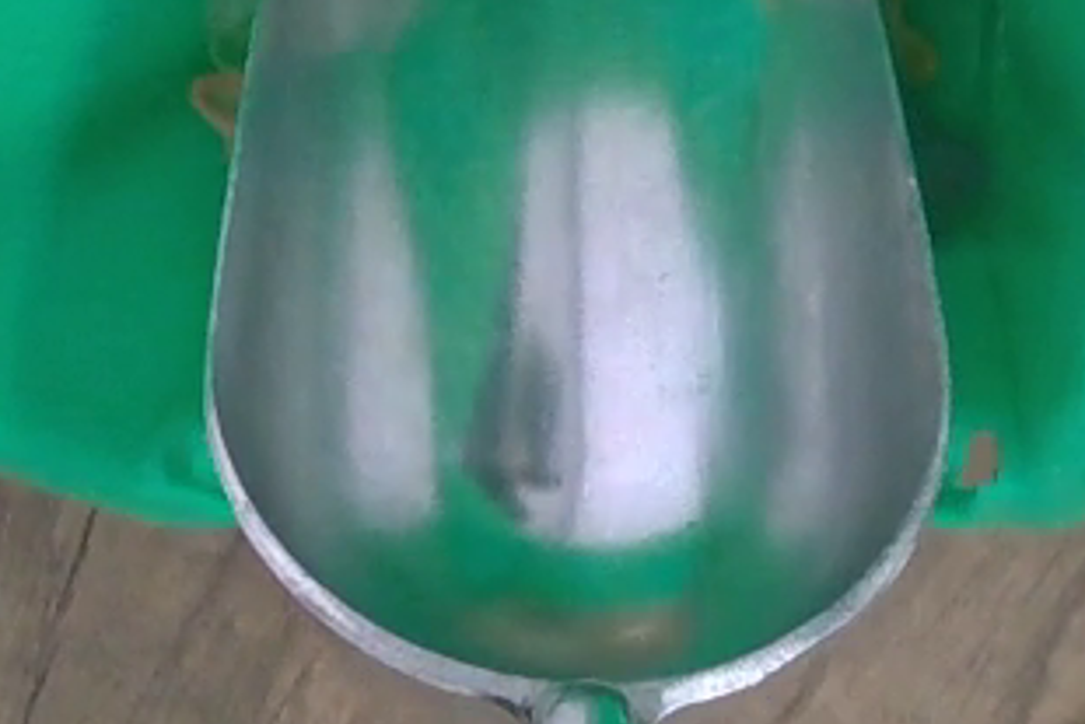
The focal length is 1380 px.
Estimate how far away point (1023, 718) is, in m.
0.211
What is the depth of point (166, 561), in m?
0.226
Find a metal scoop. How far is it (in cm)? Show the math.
Pixel: (582, 334)
Edges: (225, 484), (936, 484)
Apparent size = 936 - 225 = 711 px
Real size ≈ 5.2 cm
Depth = focal length * real size / apparent size = 1380 * 5.2 / 711 = 10.1 cm
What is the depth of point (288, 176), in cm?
11.6
